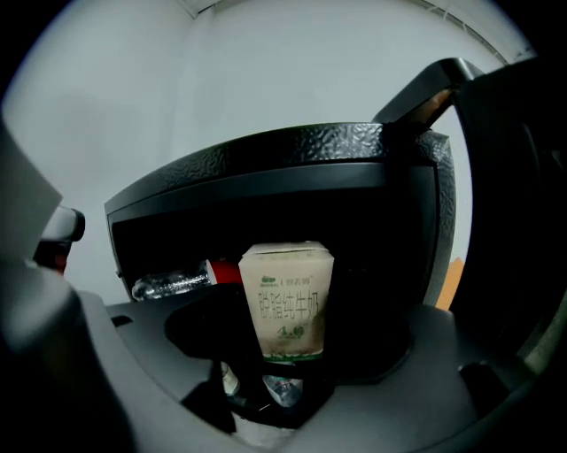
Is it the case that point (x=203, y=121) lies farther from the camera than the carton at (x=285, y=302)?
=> Yes.
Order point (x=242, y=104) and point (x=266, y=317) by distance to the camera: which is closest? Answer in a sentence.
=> Checking point (x=242, y=104) against point (x=266, y=317), the one with less depth is point (x=266, y=317).
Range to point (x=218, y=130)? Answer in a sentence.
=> Looking through the camera, point (x=218, y=130) is about 0.41 m away.
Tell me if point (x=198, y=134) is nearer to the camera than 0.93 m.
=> Yes.
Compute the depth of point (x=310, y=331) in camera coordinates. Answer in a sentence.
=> Relative to the camera, point (x=310, y=331) sits at a depth of 0.07 m.
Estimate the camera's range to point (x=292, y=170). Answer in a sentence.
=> Point (x=292, y=170) sits 0.06 m from the camera.
